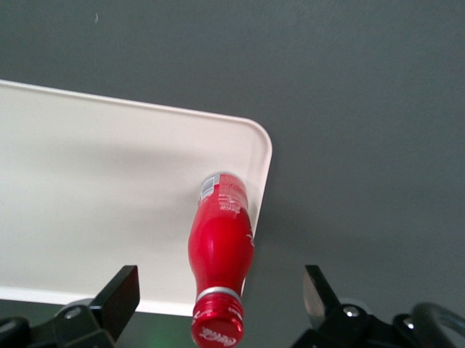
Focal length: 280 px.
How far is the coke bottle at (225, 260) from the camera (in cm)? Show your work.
True span ≈ 4.5 cm
Edge pixels: (189, 260), (252, 260)
Apparent span = 252 − 189 = 63 px
Distance from the camera = focal length × true span ÷ apparent span = 280 × 4.5 ÷ 63 = 20.0 cm
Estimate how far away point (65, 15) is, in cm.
25.0
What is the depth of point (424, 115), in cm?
29.8
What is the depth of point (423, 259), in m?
0.362
